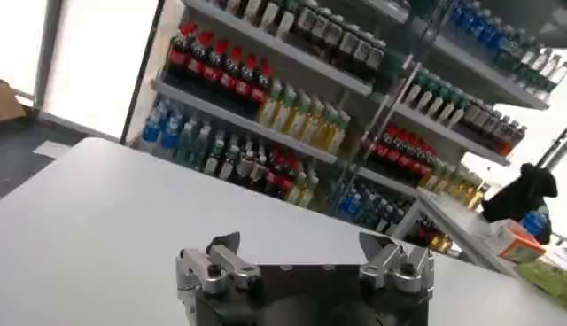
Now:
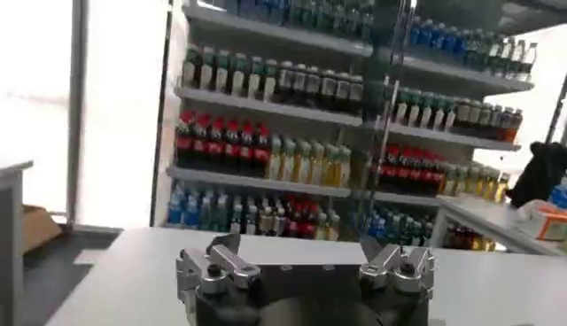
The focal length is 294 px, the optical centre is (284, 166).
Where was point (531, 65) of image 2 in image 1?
[555, 85]
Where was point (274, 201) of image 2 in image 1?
[258, 147]
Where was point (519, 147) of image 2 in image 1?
[509, 163]
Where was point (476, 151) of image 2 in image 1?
[467, 154]
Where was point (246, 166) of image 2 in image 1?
[239, 103]
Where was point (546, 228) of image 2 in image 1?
[510, 248]
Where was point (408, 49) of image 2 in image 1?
[445, 28]
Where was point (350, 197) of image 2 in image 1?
[335, 164]
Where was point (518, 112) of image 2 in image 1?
[523, 128]
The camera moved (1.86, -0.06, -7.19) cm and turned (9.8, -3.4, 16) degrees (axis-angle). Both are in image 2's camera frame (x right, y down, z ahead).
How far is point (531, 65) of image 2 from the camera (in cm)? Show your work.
In image 1: (555, 85)
Lens distortion: small
With the camera's turn undone = (555, 85) rotated by (-9.8, 3.4, -16) degrees = (546, 61)
Disparity in x = 546 − 531 = 15 px
Pixels from centre = 546 − 284 = 262 px
Depth = (focal length × move right − pixels from centre × move ahead) / disparity = (294 × 1.86 − 262 × (-7.19)) / 15 = (546.84 − (-1883.78)) / 15 = 2430.62 / 15 = 162.0 cm
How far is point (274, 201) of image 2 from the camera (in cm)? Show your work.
In image 1: (258, 147)
Lens distortion: small
With the camera's turn undone = (258, 147) rotated by (-9.8, 3.4, -16) degrees = (278, 202)
Disparity in x = 278 − 274 = 4 px, too small to triangulate
Depth ≈ 157.7 cm
